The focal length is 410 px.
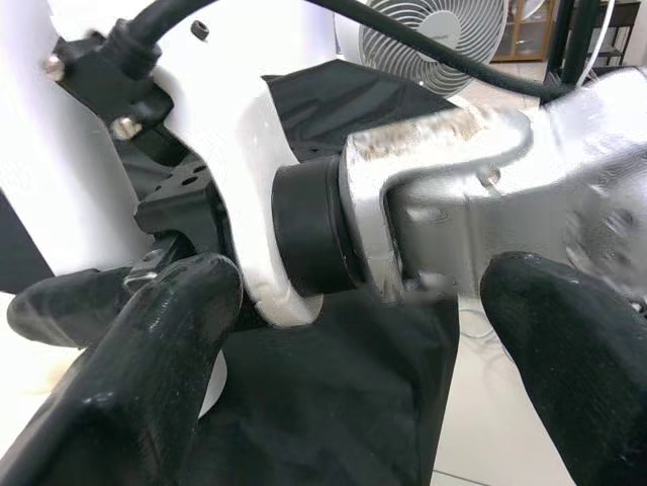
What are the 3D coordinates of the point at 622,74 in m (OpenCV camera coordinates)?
(0.077, -0.043, 0.106)

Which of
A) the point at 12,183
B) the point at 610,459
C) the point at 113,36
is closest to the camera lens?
the point at 610,459

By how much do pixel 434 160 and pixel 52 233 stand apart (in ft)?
0.402

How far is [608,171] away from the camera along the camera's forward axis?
9.8cm

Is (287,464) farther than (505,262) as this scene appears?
Yes

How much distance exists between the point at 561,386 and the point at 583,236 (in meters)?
0.053

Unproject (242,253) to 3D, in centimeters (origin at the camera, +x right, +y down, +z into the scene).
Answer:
(-2.4, 0.3, 11.3)

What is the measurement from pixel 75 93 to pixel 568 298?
11.5cm

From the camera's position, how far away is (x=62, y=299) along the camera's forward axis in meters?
0.131

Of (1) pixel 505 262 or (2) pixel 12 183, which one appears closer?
(1) pixel 505 262

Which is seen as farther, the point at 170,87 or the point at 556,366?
the point at 170,87

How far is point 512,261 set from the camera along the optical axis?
3.48 inches

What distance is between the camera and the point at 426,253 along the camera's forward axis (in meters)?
0.117

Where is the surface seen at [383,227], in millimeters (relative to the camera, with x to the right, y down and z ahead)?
(15, -4, 110)

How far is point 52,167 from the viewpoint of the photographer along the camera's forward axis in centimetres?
12.4

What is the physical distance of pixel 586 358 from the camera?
0.213 ft

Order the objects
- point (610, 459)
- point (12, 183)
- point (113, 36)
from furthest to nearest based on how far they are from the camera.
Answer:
point (12, 183)
point (113, 36)
point (610, 459)

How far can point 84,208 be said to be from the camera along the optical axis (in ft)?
0.437

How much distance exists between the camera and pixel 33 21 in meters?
0.107

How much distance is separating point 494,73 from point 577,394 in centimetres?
11.0

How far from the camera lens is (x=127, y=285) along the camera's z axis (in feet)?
0.380

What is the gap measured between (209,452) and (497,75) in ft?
0.606

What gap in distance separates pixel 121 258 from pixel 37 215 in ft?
0.093
